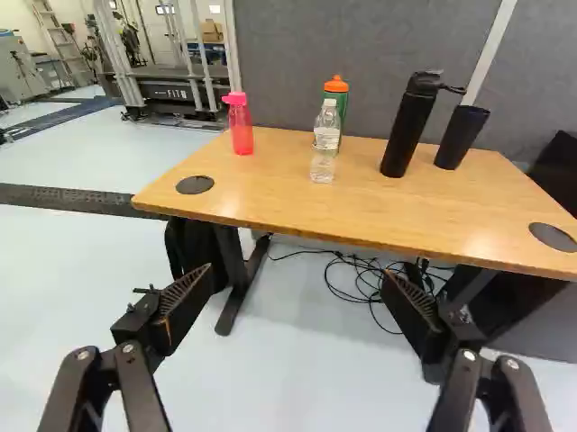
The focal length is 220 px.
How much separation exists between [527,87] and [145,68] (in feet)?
13.463

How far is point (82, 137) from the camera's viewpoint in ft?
8.976

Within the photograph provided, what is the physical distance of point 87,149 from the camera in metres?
2.446

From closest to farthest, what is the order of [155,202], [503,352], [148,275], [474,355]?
[474,355] < [155,202] < [503,352] < [148,275]

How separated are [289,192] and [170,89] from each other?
320.2 centimetres

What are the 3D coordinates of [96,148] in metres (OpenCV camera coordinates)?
(-2.342, -0.904, 2.490)

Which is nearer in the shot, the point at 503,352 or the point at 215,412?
the point at 215,412

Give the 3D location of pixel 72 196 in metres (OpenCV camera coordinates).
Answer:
(-1.839, -0.232, 1.743)

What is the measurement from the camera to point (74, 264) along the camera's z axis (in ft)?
4.043

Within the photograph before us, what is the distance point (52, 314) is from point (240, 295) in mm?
902

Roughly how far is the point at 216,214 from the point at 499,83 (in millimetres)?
1007

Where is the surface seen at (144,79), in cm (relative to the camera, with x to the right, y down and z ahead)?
(-194.9, -188.6, 274.6)

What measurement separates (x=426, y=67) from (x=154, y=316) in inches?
39.12

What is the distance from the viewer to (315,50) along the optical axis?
75.5cm

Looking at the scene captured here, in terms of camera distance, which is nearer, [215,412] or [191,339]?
[215,412]

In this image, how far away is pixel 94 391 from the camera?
0.097 meters

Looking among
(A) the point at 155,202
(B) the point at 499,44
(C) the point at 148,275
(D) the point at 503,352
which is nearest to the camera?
(A) the point at 155,202

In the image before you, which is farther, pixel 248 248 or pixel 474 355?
pixel 248 248

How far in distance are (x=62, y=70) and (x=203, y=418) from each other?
7808 millimetres

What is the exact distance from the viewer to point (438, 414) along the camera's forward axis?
0.079 metres

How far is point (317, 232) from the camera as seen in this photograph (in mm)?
448

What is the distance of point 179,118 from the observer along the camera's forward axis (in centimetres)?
317.2

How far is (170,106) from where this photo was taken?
293.3cm
